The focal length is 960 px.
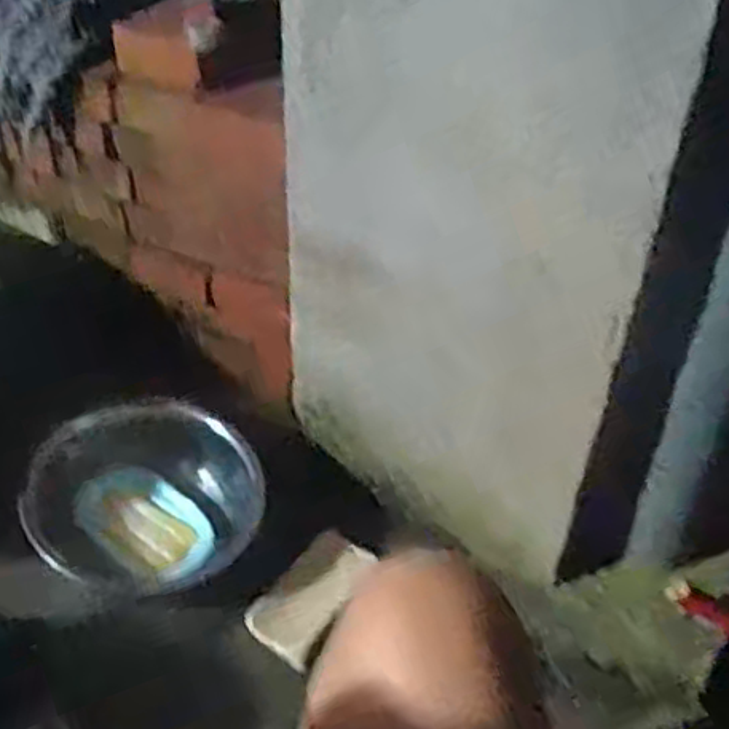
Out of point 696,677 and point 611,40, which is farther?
point 696,677

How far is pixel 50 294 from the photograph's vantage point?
115.9cm

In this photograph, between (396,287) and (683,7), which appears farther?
(396,287)

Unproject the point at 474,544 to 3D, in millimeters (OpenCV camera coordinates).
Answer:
(107, 179, 954)

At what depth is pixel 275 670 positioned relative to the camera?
2.758ft

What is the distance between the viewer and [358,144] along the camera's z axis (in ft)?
2.509

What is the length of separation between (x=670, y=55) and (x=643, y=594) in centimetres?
50.7

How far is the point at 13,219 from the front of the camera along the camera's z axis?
1.030 metres

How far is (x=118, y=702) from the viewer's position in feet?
2.539

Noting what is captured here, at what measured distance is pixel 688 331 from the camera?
769mm

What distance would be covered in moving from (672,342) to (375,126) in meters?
0.287

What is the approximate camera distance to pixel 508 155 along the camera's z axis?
71.5 cm

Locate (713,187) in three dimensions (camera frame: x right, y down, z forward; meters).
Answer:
(0.245, -0.124, 0.704)

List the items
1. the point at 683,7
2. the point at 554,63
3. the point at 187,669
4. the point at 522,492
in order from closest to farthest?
the point at 683,7
the point at 554,63
the point at 187,669
the point at 522,492

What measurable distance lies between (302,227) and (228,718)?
0.427 m

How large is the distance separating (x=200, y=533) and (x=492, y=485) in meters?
0.281

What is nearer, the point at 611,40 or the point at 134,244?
the point at 611,40

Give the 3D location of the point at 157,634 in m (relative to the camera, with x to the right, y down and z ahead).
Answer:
(-0.183, 0.238, 0.827)

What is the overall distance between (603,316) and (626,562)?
28.6cm

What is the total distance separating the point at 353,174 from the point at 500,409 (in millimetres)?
246

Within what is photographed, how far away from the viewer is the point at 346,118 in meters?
0.754

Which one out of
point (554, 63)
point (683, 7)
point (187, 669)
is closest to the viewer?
point (683, 7)

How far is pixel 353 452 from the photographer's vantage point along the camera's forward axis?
3.156ft
